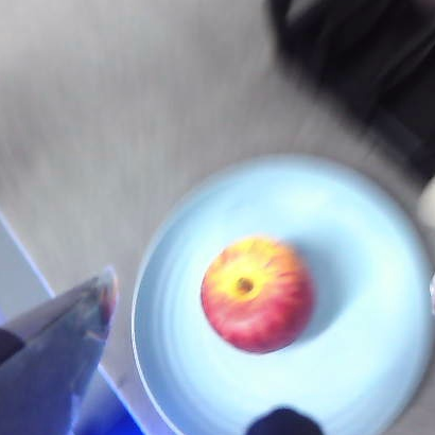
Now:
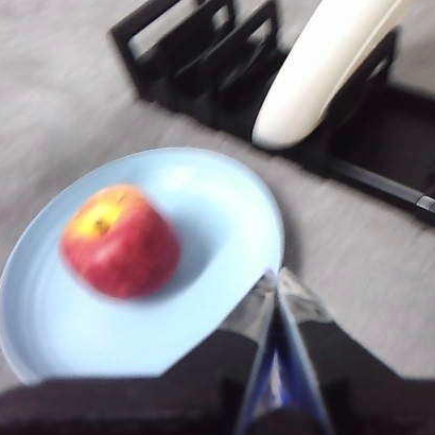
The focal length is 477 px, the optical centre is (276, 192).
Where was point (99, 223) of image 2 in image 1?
[241, 280]
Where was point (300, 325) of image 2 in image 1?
on the gripper
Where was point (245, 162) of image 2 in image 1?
[396, 182]
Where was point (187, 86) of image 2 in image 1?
[342, 60]
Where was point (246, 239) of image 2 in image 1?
[386, 293]
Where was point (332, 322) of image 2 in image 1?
on the gripper
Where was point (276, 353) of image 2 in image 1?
on the gripper
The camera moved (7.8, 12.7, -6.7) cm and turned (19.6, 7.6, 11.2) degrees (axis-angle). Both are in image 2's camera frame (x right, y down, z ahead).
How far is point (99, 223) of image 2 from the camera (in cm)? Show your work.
In image 1: (241, 280)
Lens distortion: small
With the camera's turn undone = (241, 280) rotated by (-19.6, -7.6, -11.2) degrees = (205, 484)
Parallax in y = 484 - 223 = 261 px
Pixels from centre = 484 - 192 = 292 px
Depth = (focal length * move down - pixels from centre * move ahead) / parallax = (477 * 12.7 - 292 * (-6.7)) / 261 = (6057.9 - (-1956.4)) / 261 = 8014.3 / 261 = 30.7 cm
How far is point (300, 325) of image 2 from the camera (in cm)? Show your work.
In image 1: it moves with the camera, so can't triangulate
Depth by eye: about 9.8 cm
